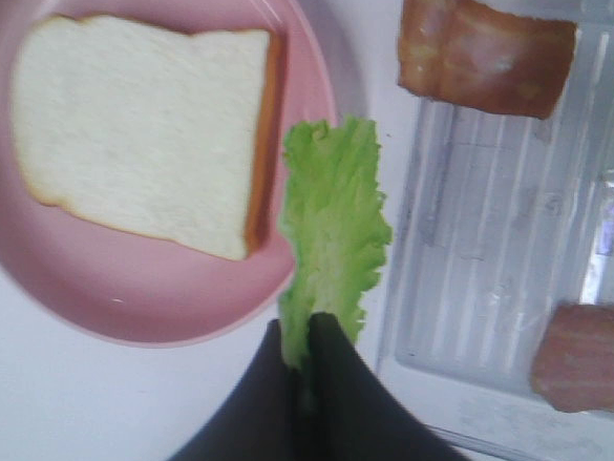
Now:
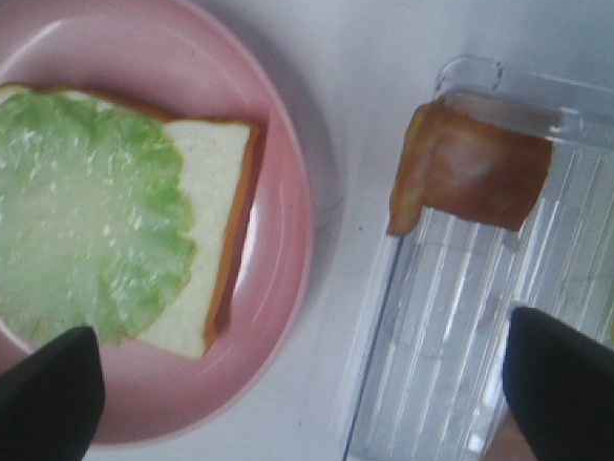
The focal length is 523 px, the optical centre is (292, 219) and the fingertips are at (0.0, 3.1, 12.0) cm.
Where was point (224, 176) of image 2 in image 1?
[248, 83]
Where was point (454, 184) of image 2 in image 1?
[479, 79]
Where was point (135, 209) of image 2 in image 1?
[170, 120]
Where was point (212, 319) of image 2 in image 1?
[251, 226]
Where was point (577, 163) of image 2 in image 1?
[605, 44]
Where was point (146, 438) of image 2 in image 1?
[178, 339]
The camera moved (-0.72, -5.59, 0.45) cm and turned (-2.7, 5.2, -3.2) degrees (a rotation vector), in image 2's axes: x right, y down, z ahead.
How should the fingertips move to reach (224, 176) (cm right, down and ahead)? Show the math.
In image 1: (248, 83)
Lens distortion: small
Corrected for the turn = (248, 83) rotated by (2.7, -5.2, 3.2) degrees = (207, 51)
Shift in y = 51 - 176 = -125 px
Pixels from centre = 51 - 219 = -168 px
Depth = (focal length × move down - pixels from centre × move ahead) / shift = (523 × (-5.59) - (-168) × 0.45) / (-125) = (-2923.57 - (-75.6)) / (-125) = -2847.97 / (-125) = 22.8 cm
Right of the camera = (x - centre x) × depth / focal length = (224 - 292) × 22.8 / 523 = -3.0 cm
Down from the camera = (y - centre y) × depth / focal length = (176 - 219) × 22.8 / 523 = -1.9 cm
From the fingertips = (right, down, depth) - fingertips = (-3.0, -1.9, 22.8) - (0.0, 3.1, 12.0) = (-3.0, -5.0, 10.8) cm
Is that point where the fingertips would close? no
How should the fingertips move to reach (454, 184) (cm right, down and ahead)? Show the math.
In image 1: (479, 79)
Lens distortion: small
Corrected for the turn = (479, 79) rotated by (2.7, -5.2, 3.2) degrees = (437, 66)
Shift in y = 66 - 184 = -118 px
Pixels from centre = 66 - 219 = -153 px
Depth = (focal length × move down - pixels from centre × move ahead) / shift = (523 × (-5.59) - (-153) × 0.45) / (-118) = (-2923.57 - (-68.85)) / (-118) = -2854.72 / (-118) = 24.2 cm
Right of the camera = (x - centre x) × depth / focal length = (454 - 292) × 24.2 / 523 = 7.5 cm
Down from the camera = (y - centre y) × depth / focal length = (184 - 219) × 24.2 / 523 = -1.6 cm
From the fingertips = (right, down, depth) - fingertips = (7.5, -1.6, 24.2) - (0.0, 3.1, 12.0) = (7.5, -4.7, 12.2) cm
Is that point where the fingertips would close? no
